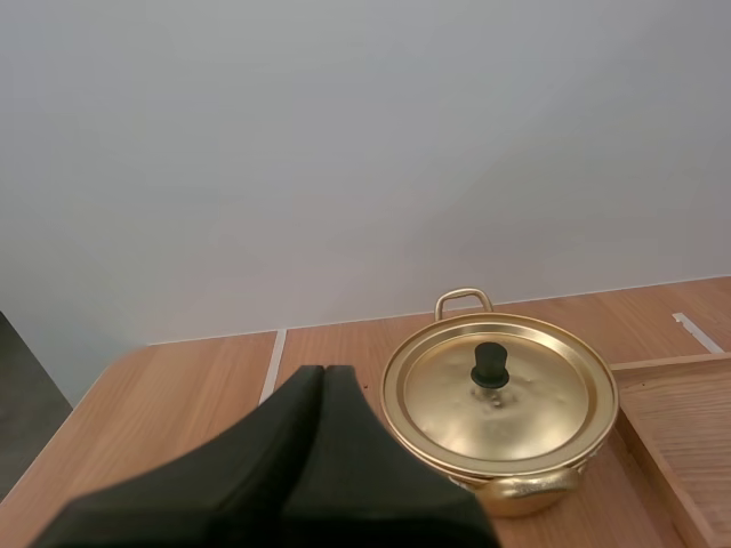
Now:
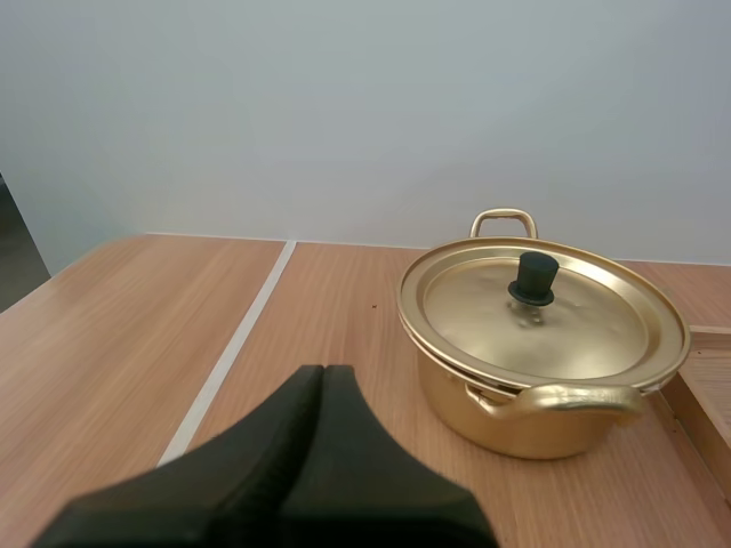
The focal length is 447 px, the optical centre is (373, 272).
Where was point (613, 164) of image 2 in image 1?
[549, 220]
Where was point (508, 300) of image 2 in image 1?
[472, 387]
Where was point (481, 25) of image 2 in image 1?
[412, 131]
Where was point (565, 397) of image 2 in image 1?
[521, 488]
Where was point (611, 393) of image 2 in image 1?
[555, 478]
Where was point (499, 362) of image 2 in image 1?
[470, 451]
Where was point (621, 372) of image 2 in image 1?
[568, 442]
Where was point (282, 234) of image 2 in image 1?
[273, 325]
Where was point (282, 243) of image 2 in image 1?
[274, 333]
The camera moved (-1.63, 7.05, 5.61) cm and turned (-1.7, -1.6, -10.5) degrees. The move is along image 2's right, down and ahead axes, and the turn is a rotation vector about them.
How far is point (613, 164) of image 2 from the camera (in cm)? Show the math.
Same point in image 1: (549, 220)
Lens distortion: small
Without the rotation = (549, 220) rotated by (1.7, 1.6, 10.5) degrees = (572, 241)
Disparity in y = 241 − 164 = 77 px
Pixels from centre = 241 − 272 = -31 px
Depth = (focal length × move down − pixels from centre × move ahead) ÷ disparity = (447 × 7.05 − (-31) × 5.61) ÷ 77 = (3151.35 − (-173.91)) ÷ 77 = 3325.26 ÷ 77 = 43.2 cm
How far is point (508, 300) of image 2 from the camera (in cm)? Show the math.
Same point in image 1: (472, 387)
Lens distortion: small
Without the rotation = (472, 387) rotated by (1.7, 1.6, 10.5) degrees = (463, 391)
Disparity in y = 391 − 300 = 91 px
Pixels from centre = 391 − 272 = 119 px
Depth = (focal length × move down − pixels from centre × move ahead) ÷ disparity = (447 × 7.05 − 119 × 5.61) ÷ 91 = (3151.35 − 667.59) ÷ 91 = 2483.76 ÷ 91 = 27.3 cm
